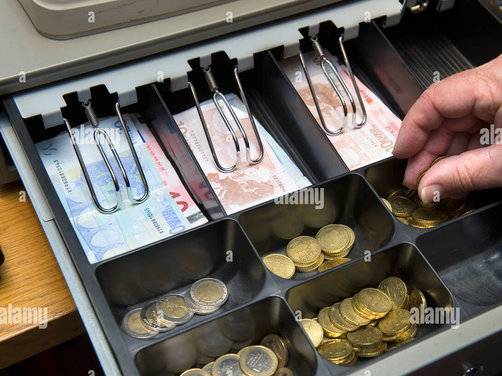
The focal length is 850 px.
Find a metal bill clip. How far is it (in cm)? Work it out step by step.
Pixel: (109, 141)
Opposite edges: (83, 103), (133, 202)
Apparent size = sqrt((133 - 83)^2 + (202 - 103)^2) = 111 px
Real size ≈ 7.6 cm
Depth = focal length * real size / apparent size = 850 * 7.6 / 111 = 58.2 cm
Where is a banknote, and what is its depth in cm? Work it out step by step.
Pixel: (129, 214)
Opposite edges: (45, 140), (175, 233)
Apparent size = sqrt((175 - 45)^2 + (233 - 140)^2) = 160 px
Real size ≈ 11.0 cm
Depth = focal length * real size / apparent size = 850 * 11.0 / 160 = 58.4 cm
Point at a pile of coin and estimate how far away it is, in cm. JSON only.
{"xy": [239, 373], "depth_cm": 53.4}
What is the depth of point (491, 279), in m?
0.59
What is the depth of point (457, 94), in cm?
56.0
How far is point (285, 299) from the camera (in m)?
0.53
